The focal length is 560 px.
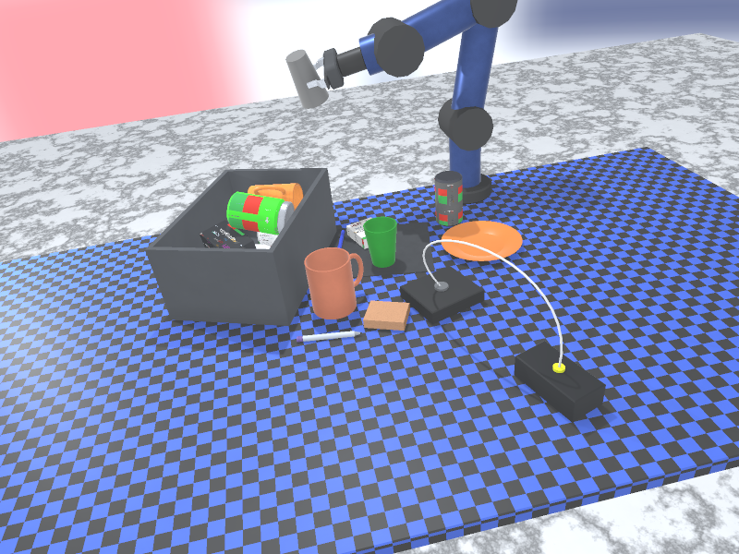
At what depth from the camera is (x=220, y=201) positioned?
1.33 meters

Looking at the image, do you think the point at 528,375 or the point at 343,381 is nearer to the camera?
the point at 528,375

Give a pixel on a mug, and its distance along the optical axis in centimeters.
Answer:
[333,283], 106.4 centimeters

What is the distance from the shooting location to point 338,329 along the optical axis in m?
1.08

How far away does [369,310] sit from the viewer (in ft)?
3.57

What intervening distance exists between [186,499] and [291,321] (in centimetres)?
40.4

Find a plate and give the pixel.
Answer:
(482, 236)

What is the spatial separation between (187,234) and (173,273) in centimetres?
13.5

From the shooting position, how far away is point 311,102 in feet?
4.22

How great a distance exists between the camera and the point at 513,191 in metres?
1.50

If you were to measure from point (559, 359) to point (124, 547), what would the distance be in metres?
0.67

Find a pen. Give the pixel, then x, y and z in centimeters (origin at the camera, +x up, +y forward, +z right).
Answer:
[327, 336], at (-11.2, 105.4, -7.9)

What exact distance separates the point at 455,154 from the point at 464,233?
9.13 inches

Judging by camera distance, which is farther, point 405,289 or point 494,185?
point 494,185

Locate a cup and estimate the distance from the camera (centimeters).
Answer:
[381, 240], 119.7 centimeters

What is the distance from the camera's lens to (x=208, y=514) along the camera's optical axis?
30.34 inches

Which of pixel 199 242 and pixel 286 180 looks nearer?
pixel 199 242

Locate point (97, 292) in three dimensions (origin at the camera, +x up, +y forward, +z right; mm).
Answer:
(-35, 1284, -624)

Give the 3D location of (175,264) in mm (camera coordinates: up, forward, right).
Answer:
(24, 1072, -370)

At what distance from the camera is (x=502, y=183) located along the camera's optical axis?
5.079 feet

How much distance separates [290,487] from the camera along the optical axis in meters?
0.79
